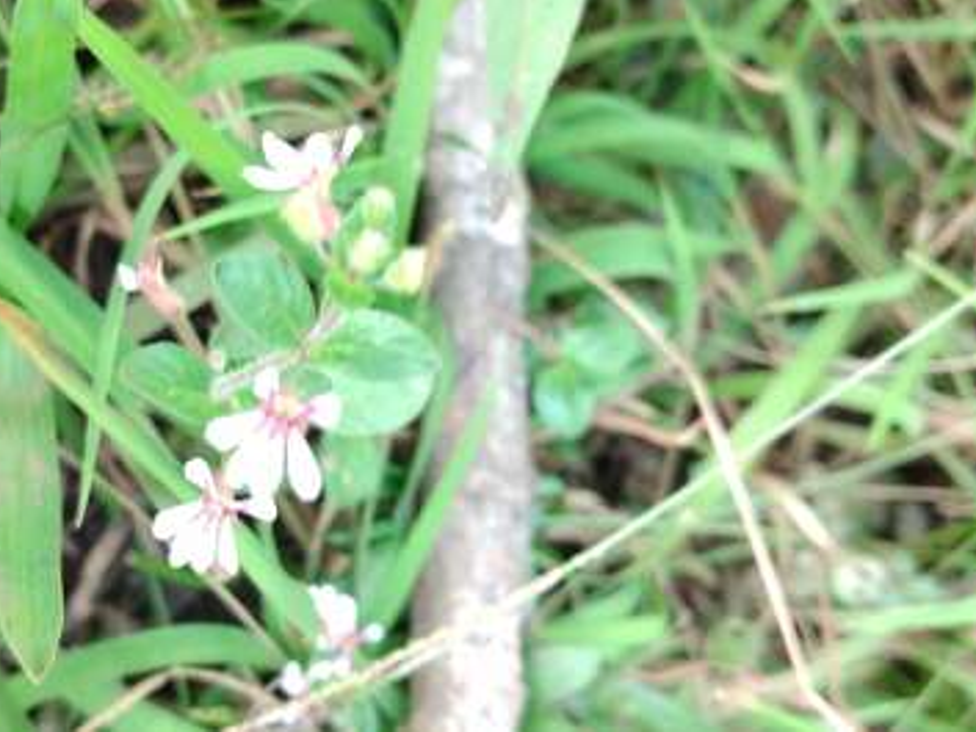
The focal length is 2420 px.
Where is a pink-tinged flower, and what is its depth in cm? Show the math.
Pixel: (275, 437)
Opposite edges: (230, 484), (324, 393)
Size in pixels = √((324 − 230)² + (484 − 393)²) = 131 px
True size ≈ 1.3 cm
Depth = focal length × true size ÷ size in pixels = 2420 × 1.3 ÷ 131 = 24.0 cm
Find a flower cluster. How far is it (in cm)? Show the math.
Pixel: (283, 393)
Opposite edges: (277, 686), (322, 133)
Size in pixels = √((322 − 277)² + (686 − 133)²) = 555 px
True size ≈ 5.3 cm
Depth = focal length × true size ÷ size in pixels = 2420 × 5.3 ÷ 555 = 23.1 cm
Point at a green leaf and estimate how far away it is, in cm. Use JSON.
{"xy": [20, 501], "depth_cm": 26.0}
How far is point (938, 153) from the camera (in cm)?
32.7
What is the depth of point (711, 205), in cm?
32.1
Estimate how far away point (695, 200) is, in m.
0.321
